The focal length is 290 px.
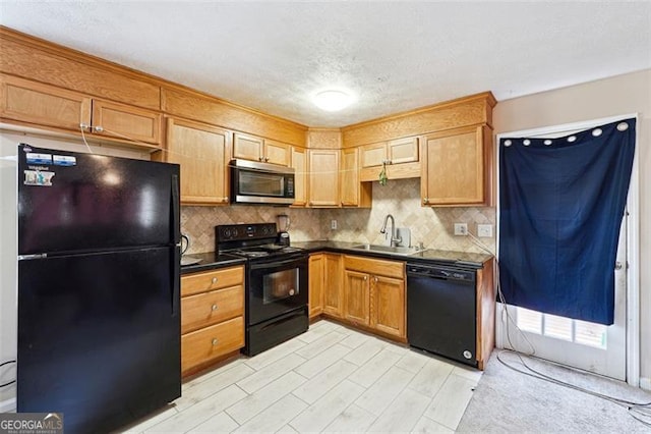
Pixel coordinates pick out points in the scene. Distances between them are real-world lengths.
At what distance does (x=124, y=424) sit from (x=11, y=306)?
1.13 m

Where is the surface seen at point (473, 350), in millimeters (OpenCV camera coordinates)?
(1249, 1129, 2451)

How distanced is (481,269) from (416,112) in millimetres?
1688

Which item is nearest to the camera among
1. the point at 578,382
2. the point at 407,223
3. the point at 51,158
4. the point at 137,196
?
the point at 51,158

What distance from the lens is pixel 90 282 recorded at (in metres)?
1.65

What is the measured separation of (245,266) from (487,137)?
257cm

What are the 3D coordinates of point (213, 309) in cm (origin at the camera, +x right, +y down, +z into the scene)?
(-94, 77, 243)

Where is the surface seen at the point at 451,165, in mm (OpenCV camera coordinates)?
(1230, -503, 2844)

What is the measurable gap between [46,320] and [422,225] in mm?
3174

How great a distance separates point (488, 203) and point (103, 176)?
3029mm

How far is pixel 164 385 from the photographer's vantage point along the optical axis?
1951mm

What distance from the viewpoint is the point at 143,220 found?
6.15 ft

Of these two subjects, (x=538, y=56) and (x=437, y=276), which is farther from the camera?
(x=437, y=276)

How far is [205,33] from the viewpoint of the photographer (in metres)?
1.78

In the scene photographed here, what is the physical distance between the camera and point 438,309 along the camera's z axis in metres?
2.63

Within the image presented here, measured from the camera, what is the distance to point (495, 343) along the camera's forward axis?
2.89 meters

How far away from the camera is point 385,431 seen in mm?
1806

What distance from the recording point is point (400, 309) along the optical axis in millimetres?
2889

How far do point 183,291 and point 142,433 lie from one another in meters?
0.87

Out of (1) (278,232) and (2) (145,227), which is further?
(1) (278,232)

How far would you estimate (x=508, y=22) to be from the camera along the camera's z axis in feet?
5.50

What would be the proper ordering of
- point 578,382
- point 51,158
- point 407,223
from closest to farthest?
point 51,158 → point 578,382 → point 407,223

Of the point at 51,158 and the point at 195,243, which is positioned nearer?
the point at 51,158
